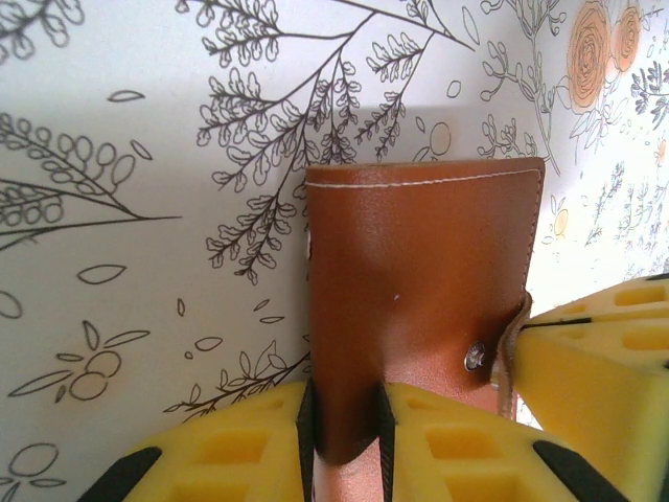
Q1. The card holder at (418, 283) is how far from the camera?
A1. 8.8 centimetres

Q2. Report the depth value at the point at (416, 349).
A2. 9.4 centimetres

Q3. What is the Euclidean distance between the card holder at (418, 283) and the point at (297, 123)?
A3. 4.2 centimetres

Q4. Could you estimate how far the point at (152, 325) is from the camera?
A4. 7.0 centimetres

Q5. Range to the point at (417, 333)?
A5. 9.2 centimetres

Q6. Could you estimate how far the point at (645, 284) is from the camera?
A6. 10.0 centimetres

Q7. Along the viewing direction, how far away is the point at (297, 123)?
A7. 8.1 centimetres

